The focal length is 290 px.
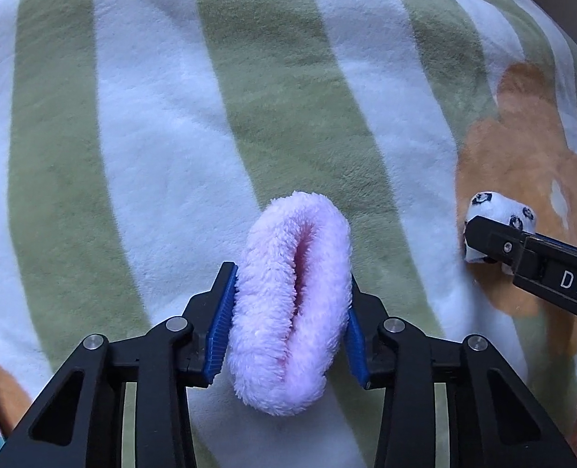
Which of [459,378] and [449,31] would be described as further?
[449,31]

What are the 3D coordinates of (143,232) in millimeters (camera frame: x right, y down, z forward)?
(-66, 1, 119)

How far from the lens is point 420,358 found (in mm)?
66

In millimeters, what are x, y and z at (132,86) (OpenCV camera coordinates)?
(-84, -76, 121)

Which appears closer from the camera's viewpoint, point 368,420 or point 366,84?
point 368,420

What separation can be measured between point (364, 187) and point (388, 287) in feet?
0.18

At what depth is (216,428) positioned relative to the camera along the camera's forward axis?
11.1 cm

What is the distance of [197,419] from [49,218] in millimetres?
121

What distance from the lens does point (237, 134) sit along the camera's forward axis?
132 millimetres

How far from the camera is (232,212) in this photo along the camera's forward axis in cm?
12.8

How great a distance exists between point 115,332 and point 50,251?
0.171ft

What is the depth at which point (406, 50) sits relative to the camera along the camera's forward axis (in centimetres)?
14.9

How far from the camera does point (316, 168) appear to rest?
13.8 centimetres

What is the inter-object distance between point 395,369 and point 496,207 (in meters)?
0.13

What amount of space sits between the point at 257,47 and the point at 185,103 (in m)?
0.05

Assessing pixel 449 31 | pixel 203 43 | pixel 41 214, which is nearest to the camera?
pixel 41 214

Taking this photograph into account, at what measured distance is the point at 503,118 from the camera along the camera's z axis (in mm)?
172

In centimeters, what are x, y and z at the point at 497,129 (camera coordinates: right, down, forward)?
(16.6, -7.6, 17.0)

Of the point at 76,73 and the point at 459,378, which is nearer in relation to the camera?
the point at 459,378

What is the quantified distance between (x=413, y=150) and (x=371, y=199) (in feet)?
0.14

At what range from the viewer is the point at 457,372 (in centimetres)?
6.7

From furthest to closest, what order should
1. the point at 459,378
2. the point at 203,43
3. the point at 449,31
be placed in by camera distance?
1. the point at 449,31
2. the point at 203,43
3. the point at 459,378

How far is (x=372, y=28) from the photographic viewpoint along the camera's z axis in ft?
0.47
